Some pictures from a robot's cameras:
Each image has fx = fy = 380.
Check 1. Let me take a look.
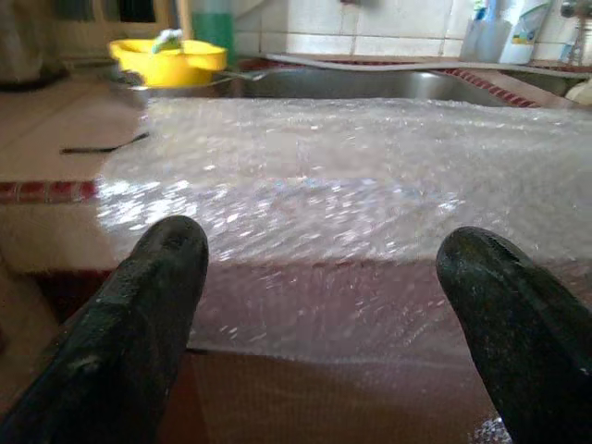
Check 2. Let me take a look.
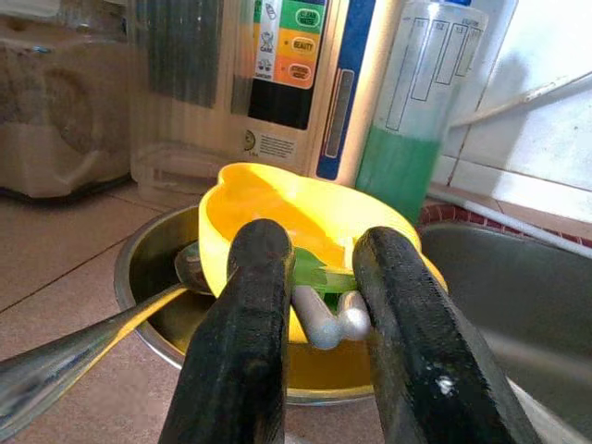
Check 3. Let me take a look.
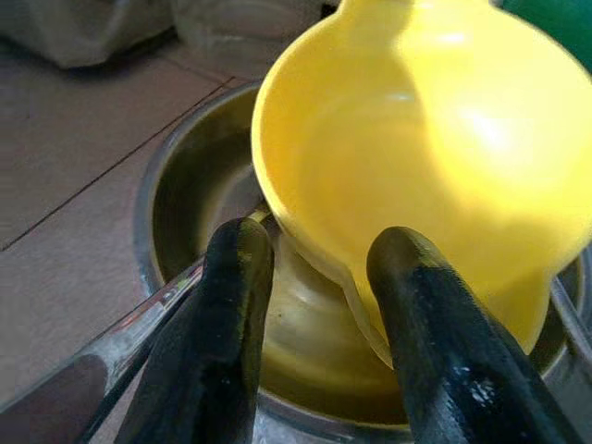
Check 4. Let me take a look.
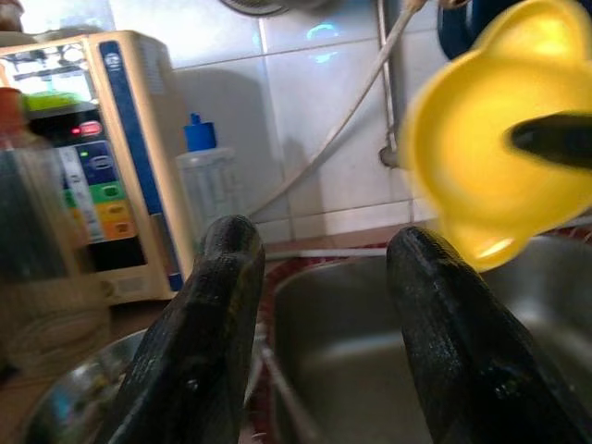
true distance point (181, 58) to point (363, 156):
0.291 meters.
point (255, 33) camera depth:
0.507 meters.
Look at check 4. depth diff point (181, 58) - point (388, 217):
-0.077 meters.
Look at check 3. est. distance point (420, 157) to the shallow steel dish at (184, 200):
0.108 meters.
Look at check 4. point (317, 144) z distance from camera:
0.548 meters.
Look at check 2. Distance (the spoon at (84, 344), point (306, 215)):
0.164 meters.
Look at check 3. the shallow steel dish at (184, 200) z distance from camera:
0.155 meters.
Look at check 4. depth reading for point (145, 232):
0.380 meters.
